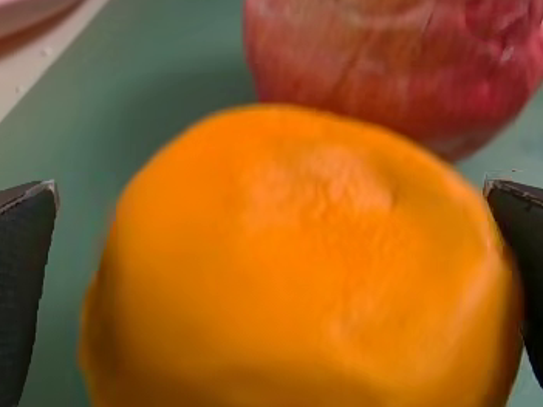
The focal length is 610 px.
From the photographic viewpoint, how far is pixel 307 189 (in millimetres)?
87

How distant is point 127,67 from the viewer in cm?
19.0

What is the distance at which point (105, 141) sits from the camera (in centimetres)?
16.7

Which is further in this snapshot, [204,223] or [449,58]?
[449,58]

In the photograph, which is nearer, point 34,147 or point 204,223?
point 204,223

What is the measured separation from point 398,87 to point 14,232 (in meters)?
0.083

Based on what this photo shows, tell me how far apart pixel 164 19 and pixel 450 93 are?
0.385 feet

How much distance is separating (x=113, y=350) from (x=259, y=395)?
0.021 metres

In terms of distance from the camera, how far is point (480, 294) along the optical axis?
0.081 metres

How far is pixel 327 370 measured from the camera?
7.0 centimetres

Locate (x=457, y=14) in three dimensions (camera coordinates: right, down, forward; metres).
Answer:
(0.037, -0.038, 0.123)

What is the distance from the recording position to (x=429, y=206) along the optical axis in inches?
3.49

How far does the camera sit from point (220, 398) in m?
0.071

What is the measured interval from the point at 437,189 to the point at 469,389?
2.8 centimetres

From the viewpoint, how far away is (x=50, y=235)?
95mm

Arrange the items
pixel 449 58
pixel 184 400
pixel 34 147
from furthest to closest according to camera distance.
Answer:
pixel 34 147 → pixel 449 58 → pixel 184 400

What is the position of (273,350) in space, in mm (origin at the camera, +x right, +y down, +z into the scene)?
(0, 17, 71)

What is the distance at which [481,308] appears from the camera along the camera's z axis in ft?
0.263

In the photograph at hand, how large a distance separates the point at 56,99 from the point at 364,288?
131mm

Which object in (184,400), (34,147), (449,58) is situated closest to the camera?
(184,400)

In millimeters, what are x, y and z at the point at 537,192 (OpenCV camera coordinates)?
(39, -2, 95)

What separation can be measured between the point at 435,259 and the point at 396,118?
0.056 m

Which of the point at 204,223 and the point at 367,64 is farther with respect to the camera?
the point at 367,64
